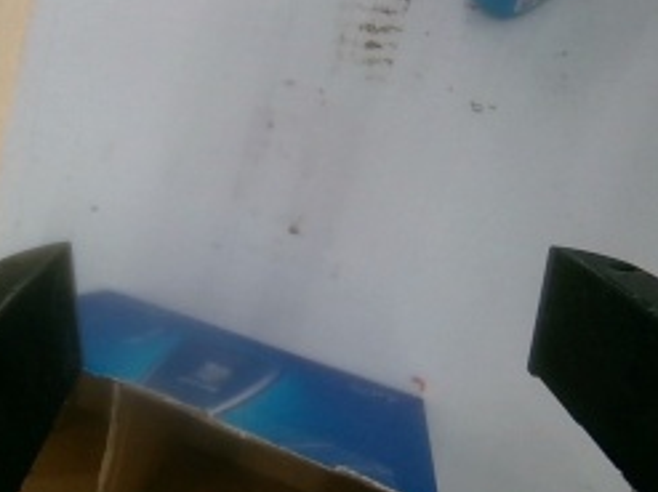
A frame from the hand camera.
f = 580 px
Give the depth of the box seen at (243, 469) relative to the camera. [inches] approx. 16.1 inches
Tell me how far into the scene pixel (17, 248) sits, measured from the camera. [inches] approx. 17.0 inches
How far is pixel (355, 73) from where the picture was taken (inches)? approx. 15.7 inches
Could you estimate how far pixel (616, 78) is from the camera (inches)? approx. 15.2 inches
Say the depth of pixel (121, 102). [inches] approx. 16.4 inches
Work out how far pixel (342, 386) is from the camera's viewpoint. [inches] approx. 14.7 inches
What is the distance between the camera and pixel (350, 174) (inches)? approx. 15.9 inches
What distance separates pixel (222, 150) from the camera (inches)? approx. 16.2 inches
